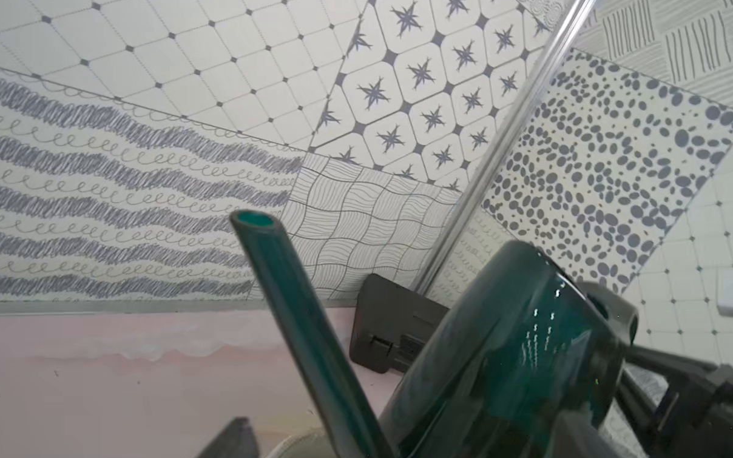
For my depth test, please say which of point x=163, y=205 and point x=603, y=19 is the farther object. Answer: point x=603, y=19
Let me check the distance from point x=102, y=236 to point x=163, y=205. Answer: 78 mm
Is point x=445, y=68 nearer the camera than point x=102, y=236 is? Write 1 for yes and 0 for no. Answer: 0
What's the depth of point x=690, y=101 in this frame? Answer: 561 mm
